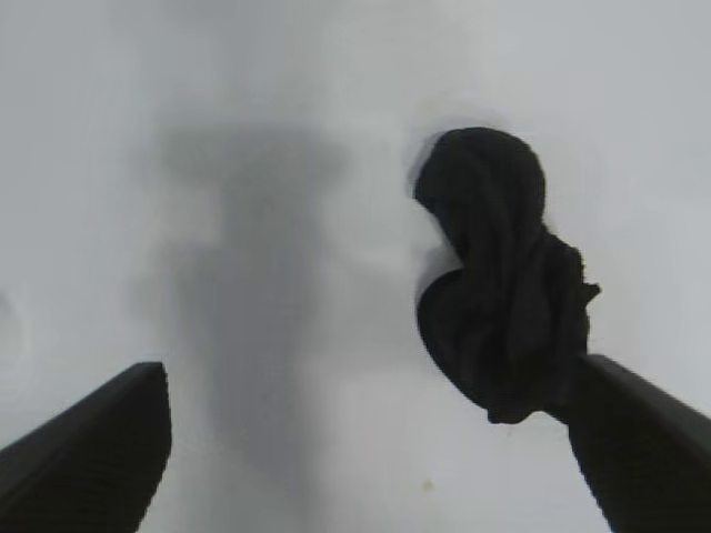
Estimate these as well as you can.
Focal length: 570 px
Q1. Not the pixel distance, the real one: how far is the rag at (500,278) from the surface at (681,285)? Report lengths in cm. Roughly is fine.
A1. Roughly 8 cm in a straight line.

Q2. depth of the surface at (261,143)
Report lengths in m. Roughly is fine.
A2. Estimated at 0.29 m.

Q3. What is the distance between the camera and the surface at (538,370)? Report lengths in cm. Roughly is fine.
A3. 22 cm or so.

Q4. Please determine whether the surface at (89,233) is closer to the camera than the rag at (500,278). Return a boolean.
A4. False

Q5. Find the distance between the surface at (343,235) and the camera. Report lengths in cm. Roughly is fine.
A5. The camera is 28 cm from the surface at (343,235).

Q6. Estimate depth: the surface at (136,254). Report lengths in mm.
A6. Roughly 313 mm from the viewpoint.

